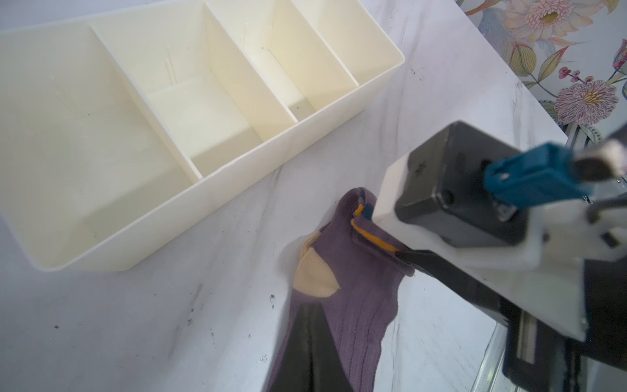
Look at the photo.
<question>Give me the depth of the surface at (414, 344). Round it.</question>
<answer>20 cm</answer>
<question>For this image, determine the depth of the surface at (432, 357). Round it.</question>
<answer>21 cm</answer>
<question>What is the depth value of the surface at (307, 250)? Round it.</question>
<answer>19 cm</answer>
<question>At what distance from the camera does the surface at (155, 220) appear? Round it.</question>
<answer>12 cm</answer>
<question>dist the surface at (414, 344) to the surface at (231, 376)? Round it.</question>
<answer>16 cm</answer>
